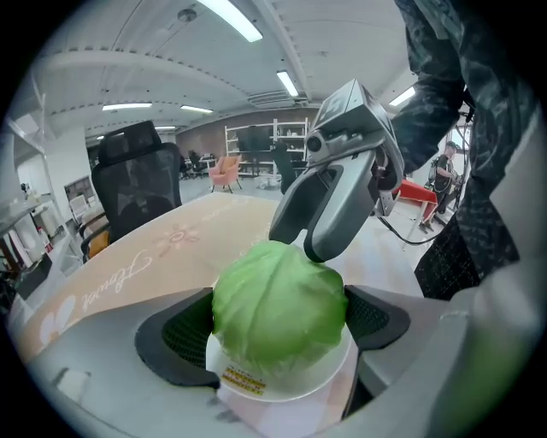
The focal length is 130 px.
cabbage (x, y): (278, 307)
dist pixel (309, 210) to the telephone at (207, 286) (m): telephone not found
